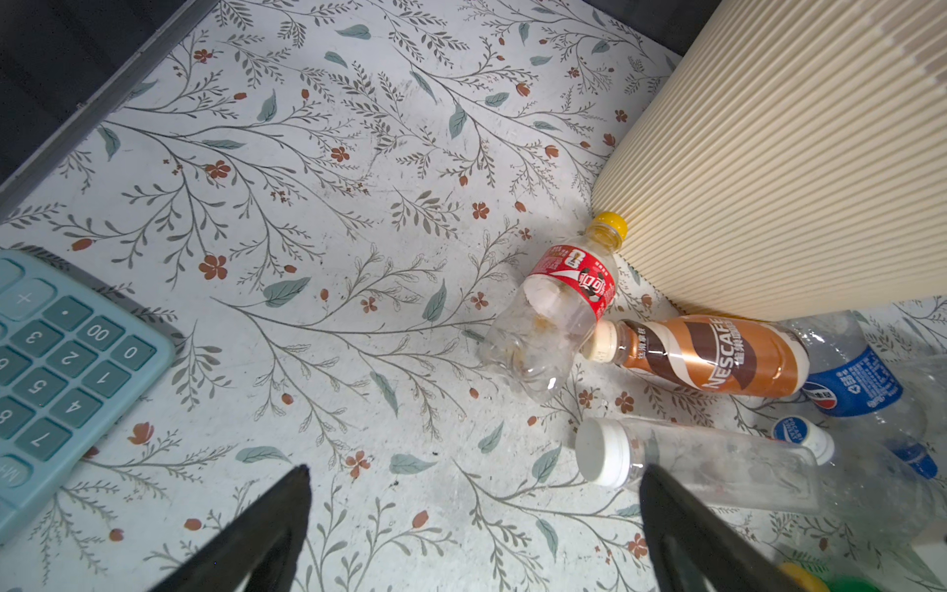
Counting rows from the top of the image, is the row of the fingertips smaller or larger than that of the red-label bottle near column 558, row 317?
larger
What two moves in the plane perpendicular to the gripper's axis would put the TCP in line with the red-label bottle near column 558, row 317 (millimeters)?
58 millimeters right; 22 millimeters down
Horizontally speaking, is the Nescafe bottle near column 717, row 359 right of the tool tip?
yep
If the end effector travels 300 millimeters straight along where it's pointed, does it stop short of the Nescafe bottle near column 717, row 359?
nope
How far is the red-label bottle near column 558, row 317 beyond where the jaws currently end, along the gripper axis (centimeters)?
12.8 centimeters
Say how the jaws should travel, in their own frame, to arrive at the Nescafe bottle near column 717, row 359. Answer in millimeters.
182 millimeters right; 61 millimeters down; 136 millimeters forward
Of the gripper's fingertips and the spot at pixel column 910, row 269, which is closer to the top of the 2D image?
the spot at pixel column 910, row 269
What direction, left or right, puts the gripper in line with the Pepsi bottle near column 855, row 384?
right
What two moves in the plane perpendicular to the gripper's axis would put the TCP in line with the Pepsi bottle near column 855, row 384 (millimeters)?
317 millimeters right; 95 millimeters down
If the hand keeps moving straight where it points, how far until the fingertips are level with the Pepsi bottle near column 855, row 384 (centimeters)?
14.9 centimeters
